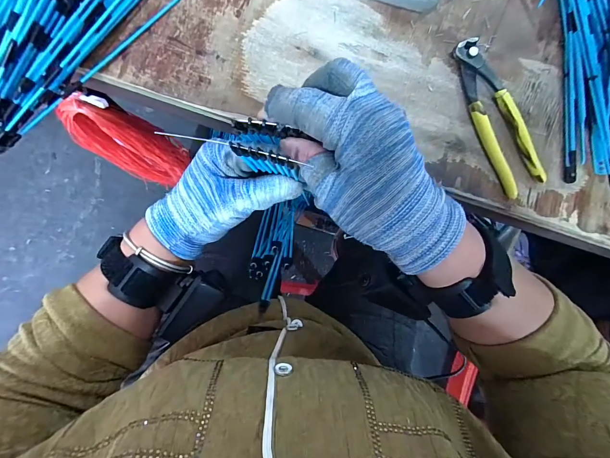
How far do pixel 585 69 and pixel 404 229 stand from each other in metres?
0.342

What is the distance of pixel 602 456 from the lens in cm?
16.3

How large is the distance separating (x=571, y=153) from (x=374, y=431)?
355 mm

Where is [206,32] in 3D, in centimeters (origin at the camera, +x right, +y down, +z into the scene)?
(-9.2, -18.5, 29.2)

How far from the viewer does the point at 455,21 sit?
32.5cm

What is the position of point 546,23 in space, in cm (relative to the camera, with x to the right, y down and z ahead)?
(27.8, -23.6, 34.0)

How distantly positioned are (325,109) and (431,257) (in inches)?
3.93

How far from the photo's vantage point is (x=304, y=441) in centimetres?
15.7

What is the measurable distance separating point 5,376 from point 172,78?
0.852 ft

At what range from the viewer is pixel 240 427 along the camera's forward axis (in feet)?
0.537

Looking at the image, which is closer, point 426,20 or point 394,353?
point 426,20

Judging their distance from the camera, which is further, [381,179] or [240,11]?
[240,11]

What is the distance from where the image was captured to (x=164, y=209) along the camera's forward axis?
0.796 ft

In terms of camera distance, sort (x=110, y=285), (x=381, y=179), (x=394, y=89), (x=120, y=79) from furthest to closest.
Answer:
(x=394, y=89) > (x=120, y=79) > (x=110, y=285) > (x=381, y=179)

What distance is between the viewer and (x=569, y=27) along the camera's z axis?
330 mm

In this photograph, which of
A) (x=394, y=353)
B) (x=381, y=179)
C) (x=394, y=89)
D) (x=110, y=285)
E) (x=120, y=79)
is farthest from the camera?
(x=394, y=353)

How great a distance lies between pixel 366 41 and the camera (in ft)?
1.024

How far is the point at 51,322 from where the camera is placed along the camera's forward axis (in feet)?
0.767

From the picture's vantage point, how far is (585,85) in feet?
1.053

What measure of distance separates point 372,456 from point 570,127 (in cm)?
38.3

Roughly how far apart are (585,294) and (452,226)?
0.895m

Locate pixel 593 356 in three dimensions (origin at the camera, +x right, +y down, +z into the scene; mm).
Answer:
(197, 87, 205)

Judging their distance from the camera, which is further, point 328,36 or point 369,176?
point 328,36
